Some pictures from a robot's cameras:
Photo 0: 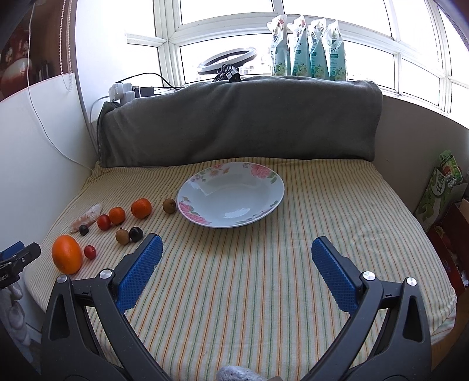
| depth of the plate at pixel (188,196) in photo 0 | 31 centimeters |
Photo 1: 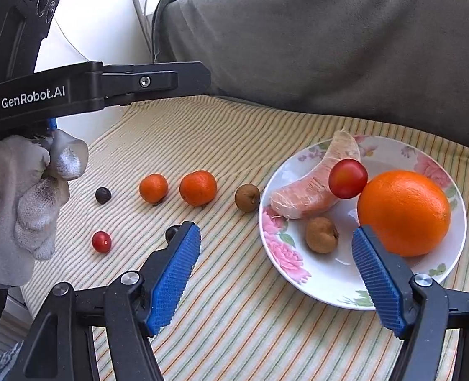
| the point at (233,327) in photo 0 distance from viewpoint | 14 centimeters |
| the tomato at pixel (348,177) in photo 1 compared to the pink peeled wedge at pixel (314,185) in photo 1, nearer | the tomato |
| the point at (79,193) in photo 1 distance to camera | 36 centimeters |
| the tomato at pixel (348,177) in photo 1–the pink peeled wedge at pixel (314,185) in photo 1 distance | 3 centimeters |
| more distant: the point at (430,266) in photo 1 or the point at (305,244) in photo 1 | the point at (305,244) in photo 1 |
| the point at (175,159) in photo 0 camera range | 45 centimeters |
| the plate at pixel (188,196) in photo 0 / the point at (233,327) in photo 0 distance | 22 centimeters |
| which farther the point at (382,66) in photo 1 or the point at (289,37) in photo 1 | the point at (289,37) in photo 1 |
